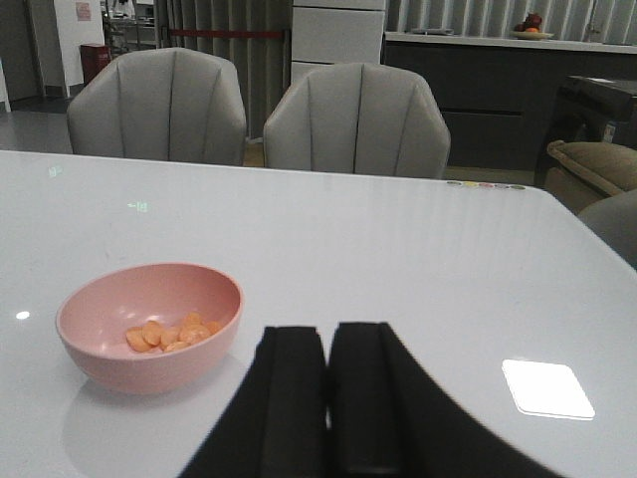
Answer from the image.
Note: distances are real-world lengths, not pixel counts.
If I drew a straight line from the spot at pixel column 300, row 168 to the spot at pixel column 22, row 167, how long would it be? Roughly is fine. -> 64 cm
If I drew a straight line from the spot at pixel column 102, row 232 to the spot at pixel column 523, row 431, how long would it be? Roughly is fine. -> 52 cm
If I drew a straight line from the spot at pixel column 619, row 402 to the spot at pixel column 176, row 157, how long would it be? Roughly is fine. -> 124 cm
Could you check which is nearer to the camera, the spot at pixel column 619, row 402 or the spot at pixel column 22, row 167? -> the spot at pixel column 619, row 402
